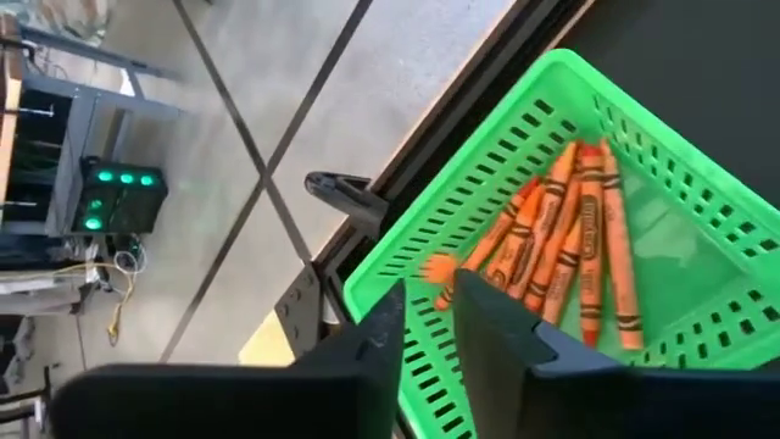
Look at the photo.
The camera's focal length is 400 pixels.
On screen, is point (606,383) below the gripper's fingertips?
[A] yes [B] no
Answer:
A
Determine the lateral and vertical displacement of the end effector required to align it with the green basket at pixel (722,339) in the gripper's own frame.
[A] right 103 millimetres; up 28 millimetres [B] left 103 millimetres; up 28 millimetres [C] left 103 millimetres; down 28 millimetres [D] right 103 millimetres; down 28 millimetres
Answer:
D
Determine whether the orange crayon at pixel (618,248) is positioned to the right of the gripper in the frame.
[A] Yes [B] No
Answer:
A
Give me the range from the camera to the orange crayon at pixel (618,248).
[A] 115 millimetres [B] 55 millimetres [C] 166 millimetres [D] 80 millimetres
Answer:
C
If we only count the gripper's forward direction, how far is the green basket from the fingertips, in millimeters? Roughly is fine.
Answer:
17 millimetres.
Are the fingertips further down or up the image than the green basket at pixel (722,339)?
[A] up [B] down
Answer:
A
